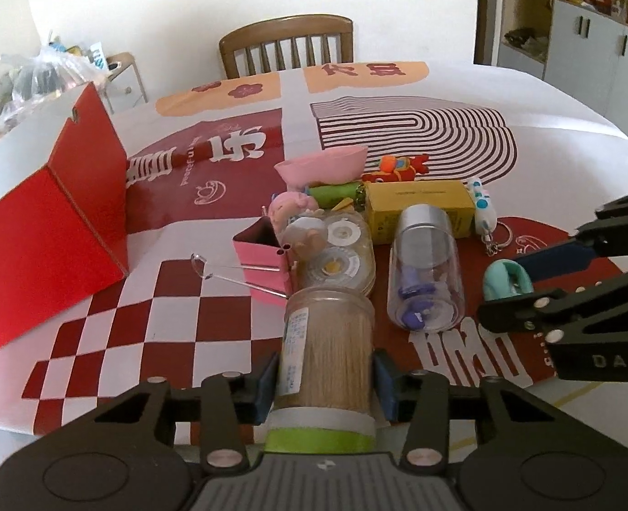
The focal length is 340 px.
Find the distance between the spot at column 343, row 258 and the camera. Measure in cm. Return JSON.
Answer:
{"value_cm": 20.2}
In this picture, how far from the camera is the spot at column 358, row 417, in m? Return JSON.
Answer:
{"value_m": 0.113}
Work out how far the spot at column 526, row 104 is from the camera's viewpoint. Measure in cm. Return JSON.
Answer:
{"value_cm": 38.1}
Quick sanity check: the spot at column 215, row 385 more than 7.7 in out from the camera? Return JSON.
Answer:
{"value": false}
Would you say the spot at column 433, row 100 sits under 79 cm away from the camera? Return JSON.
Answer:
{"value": true}
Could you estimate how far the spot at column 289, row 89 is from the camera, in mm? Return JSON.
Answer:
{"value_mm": 450}
